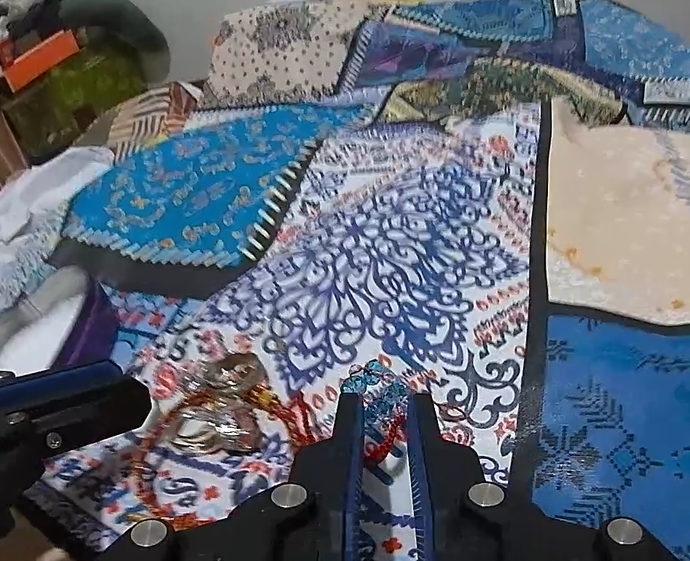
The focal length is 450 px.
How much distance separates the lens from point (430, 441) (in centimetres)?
9.5

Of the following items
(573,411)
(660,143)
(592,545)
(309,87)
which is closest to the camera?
(592,545)

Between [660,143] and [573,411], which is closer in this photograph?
[573,411]

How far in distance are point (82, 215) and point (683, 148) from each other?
474 mm

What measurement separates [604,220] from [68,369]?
248mm

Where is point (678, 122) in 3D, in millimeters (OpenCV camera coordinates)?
(369, -184, 380)

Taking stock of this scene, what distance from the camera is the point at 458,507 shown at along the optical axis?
0.074 m

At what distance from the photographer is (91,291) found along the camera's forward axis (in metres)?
0.231

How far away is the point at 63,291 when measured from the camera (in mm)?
242

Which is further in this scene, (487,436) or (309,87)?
(309,87)

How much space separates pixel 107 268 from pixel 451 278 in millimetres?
245

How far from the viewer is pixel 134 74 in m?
1.559

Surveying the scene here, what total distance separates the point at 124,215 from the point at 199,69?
5.130 ft

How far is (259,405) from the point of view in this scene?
14.8 cm

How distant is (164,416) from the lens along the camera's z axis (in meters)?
0.152

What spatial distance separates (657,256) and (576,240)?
4.1cm

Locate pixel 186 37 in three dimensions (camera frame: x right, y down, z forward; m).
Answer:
(-0.629, -0.948, 1.500)

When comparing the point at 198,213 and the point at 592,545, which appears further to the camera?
the point at 198,213

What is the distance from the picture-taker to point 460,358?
14.4cm

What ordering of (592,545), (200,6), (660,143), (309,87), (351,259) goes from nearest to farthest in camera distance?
(592,545) < (351,259) < (660,143) < (309,87) < (200,6)

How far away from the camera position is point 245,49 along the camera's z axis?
1.965 ft

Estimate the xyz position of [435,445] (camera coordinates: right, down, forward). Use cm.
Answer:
(2.0, 3.6, 9.3)

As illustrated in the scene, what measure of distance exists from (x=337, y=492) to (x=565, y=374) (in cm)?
8.8
